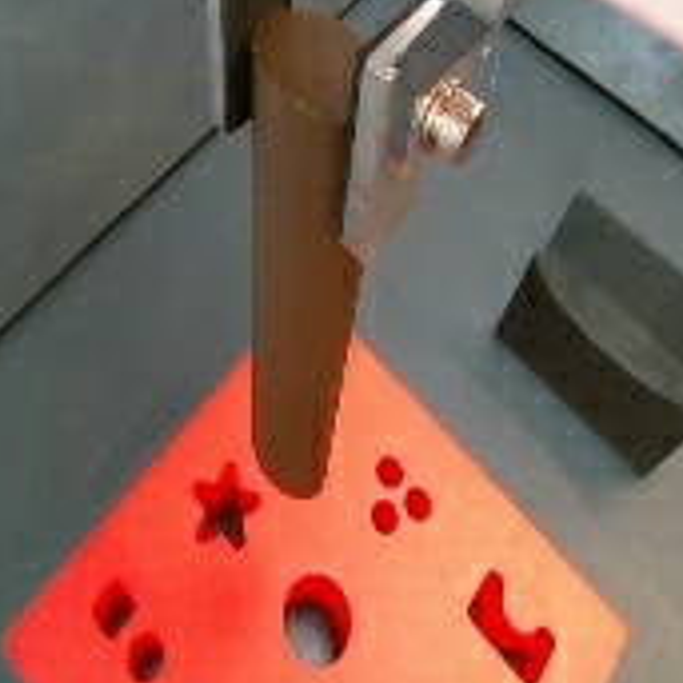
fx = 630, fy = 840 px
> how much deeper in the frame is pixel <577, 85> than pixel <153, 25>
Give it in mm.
131
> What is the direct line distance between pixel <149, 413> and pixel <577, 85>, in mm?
437
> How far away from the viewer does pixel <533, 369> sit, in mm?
461
